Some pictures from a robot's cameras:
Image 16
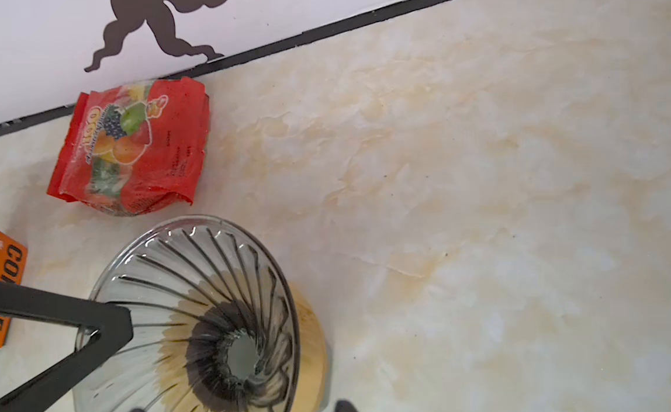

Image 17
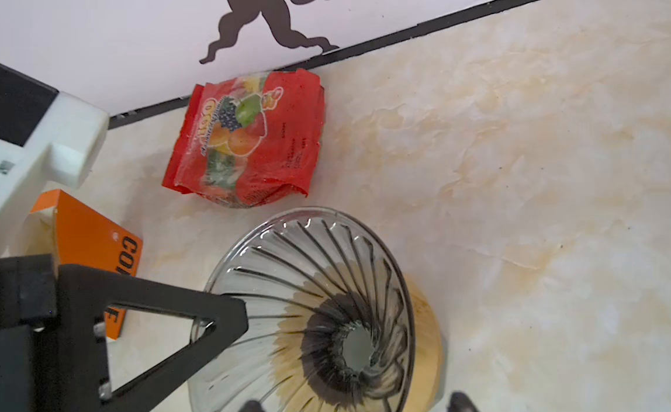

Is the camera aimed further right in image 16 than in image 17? Yes
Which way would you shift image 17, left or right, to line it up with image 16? Left
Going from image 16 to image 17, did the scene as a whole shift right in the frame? Yes
